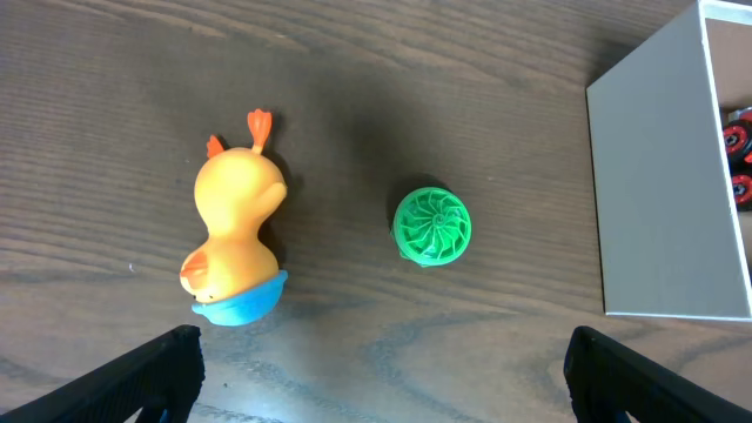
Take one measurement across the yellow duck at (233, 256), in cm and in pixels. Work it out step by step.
Actual size ~ 10.1 cm
Endpoints: (233, 148), (233, 324)
Apparent size = 324 - 148 = 176 px
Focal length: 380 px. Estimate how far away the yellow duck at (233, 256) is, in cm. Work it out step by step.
Depth = focal length * actual size / apparent size = 380 * 10.1 / 176 = 21.8 cm
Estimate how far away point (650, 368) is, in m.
0.072
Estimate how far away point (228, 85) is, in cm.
27.5
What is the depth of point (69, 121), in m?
0.253
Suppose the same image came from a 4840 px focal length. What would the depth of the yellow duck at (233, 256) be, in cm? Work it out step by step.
Depth = focal length * actual size / apparent size = 4840 * 10.1 / 176 = 277.8 cm
